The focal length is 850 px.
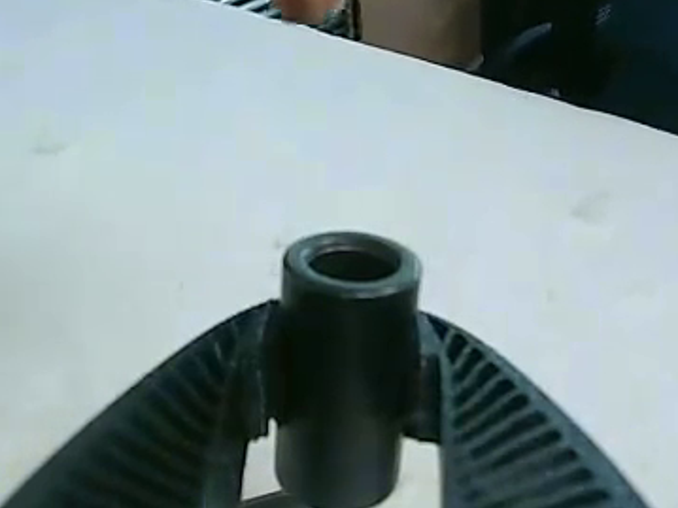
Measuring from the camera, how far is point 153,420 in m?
0.104

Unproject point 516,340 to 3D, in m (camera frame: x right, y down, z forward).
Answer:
(0.065, 0.032, 0.312)

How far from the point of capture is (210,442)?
0.327ft

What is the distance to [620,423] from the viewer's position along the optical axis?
0.922 feet

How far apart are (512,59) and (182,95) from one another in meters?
0.379

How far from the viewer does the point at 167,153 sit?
0.417m

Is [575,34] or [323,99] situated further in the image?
[575,34]

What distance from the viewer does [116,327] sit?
1.039 feet

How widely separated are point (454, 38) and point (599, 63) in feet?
3.074

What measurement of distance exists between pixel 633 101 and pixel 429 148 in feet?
0.453

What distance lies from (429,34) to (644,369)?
1.091m

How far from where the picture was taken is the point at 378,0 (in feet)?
3.813

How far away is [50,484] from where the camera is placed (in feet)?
0.308

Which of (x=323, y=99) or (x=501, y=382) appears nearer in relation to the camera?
(x=501, y=382)

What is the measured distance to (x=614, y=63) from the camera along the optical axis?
0.477 meters

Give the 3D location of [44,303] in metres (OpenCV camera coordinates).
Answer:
(-0.110, 0.018, 0.327)

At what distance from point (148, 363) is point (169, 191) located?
0.362ft

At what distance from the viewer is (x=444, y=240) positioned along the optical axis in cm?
35.9

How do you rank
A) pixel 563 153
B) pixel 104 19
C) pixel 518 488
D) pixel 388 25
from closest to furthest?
pixel 518 488 → pixel 563 153 → pixel 104 19 → pixel 388 25

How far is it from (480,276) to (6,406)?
17.7 centimetres

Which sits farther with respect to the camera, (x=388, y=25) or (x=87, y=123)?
(x=388, y=25)

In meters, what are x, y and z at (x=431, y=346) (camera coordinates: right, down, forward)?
(0.014, 0.014, 0.126)

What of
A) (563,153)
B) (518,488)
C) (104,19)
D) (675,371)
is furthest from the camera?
(104,19)
